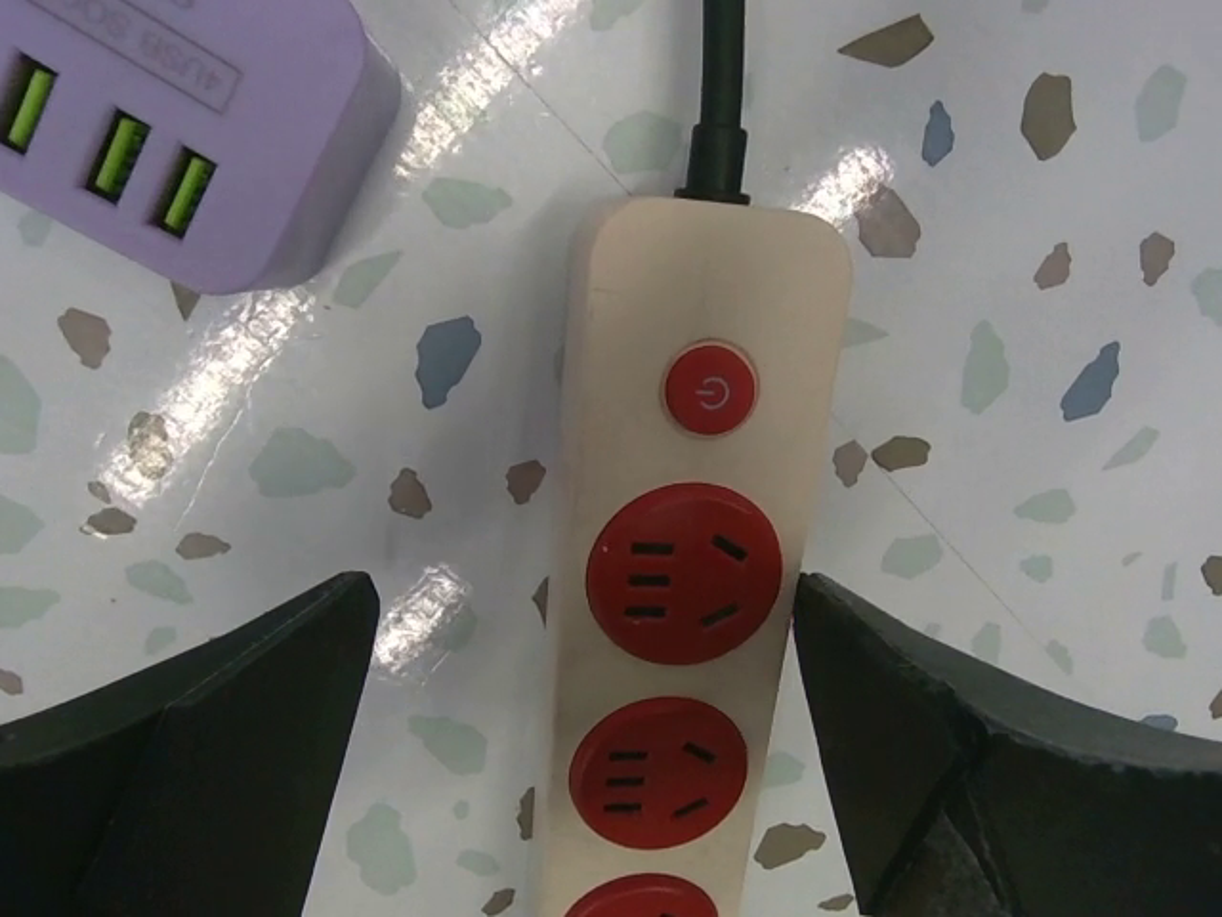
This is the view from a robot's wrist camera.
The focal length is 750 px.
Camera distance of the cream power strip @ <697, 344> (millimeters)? Approx. 124 mm.
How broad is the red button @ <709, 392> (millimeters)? Approx. 16 mm.
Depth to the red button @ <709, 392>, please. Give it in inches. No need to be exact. Approx. 5 in.
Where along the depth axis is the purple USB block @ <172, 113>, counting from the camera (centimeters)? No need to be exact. Approx. 10 cm.
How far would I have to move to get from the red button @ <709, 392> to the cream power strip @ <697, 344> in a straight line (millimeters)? Approx. 8 mm.
